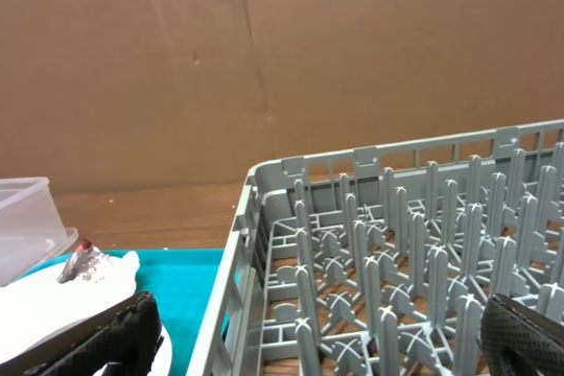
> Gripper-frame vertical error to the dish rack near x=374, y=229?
In the gripper's frame, the vertical correction needed to align with the dish rack near x=374, y=229 is 0.136 metres down.
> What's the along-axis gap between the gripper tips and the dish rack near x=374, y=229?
Approx. 0.264 metres.
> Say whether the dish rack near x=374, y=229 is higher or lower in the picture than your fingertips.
The dish rack near x=374, y=229 is higher in the picture.
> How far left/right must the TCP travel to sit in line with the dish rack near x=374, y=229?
0.062 metres to the right.
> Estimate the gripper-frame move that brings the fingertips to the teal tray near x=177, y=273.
In the end effector's frame, the offset from the fingertips to the teal tray near x=177, y=273 is 0.175 metres to the left, 0.197 metres down and 0.259 metres forward.
